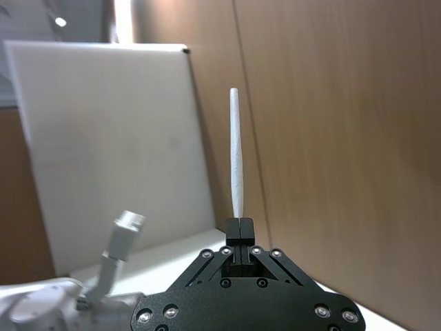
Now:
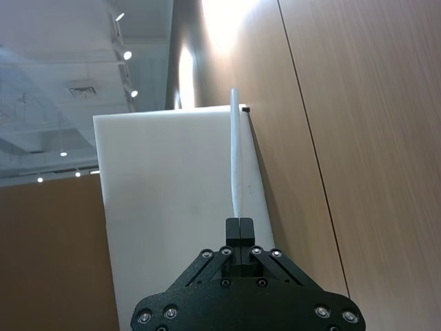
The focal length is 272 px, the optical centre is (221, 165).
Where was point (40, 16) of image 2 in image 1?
out of view
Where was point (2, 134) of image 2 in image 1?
out of view
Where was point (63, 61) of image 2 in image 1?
out of view
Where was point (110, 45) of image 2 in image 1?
out of view
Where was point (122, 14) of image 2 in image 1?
out of view
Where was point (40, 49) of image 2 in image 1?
out of view
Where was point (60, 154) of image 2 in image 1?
out of view
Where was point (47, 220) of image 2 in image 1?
out of view
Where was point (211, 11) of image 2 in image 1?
out of view
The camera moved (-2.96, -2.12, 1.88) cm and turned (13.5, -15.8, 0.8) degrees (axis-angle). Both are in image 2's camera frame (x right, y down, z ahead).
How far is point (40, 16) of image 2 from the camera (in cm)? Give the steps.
Same point in image 1: out of view, so can't triangulate
Depth ≈ 268.8 cm
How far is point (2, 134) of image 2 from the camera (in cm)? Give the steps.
Same point in image 1: out of view, so can't triangulate
Depth ≈ 404.6 cm
